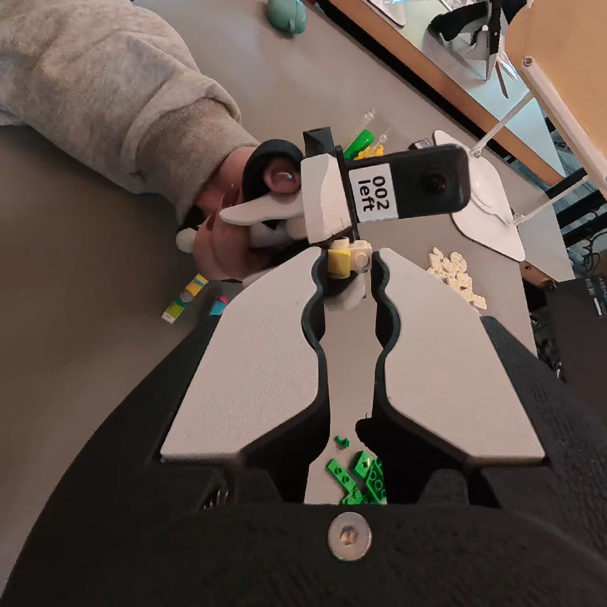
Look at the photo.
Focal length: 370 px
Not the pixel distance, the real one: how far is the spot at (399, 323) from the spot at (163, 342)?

I'd say 201 mm.

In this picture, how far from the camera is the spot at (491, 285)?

Estimated at 476 mm.

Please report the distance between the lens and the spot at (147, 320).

Somewhere near 258 mm.

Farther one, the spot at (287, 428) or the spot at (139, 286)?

Farther: the spot at (139, 286)

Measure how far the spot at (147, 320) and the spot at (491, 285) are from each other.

Close to 417 mm.

